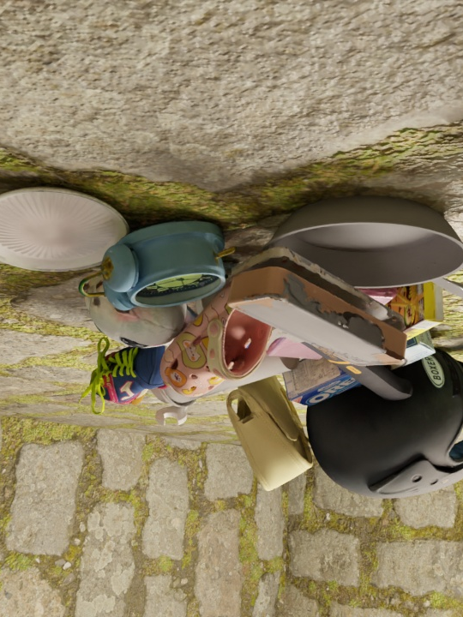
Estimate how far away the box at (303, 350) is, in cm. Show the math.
Edges: (269, 355), (394, 289)
Actual span parallel to the image plane ≈ 18.2 cm
Apparent span = sqrt((394 - 269)^2 + (355 - 289)^2) = 141 px
Focal length ≈ 790 px
Distance from the camera = focal length * actual span / apparent span = 790 * 18.2 / 141 = 102.0 cm
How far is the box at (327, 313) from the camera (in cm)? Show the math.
Edges: (232, 271), (404, 356)
Actual span parallel to the image plane ≈ 19.8 cm
Apparent span = sqrt((404 - 232)^2 + (356 - 271)^2) = 192 px
Distance from the camera = focal length * actual span / apparent span = 790 * 19.8 / 192 = 81.5 cm
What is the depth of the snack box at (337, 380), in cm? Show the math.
Edges: (284, 386), (434, 351)
Actual span parallel to the image plane ≈ 22.4 cm
Apparent span = sqrt((434 - 284)^2 + (386 - 351)^2) = 154 px
Distance from the camera = focal length * actual span / apparent span = 790 * 22.4 / 154 = 114.9 cm
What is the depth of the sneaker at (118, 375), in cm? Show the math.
Edges: (87, 386), (164, 386)
Actual span parallel to the image plane ≈ 10.7 cm
Apparent span = 164 - 87 = 77 px
Distance from the camera = focal length * actual span / apparent span = 790 * 10.7 / 77 = 109.8 cm
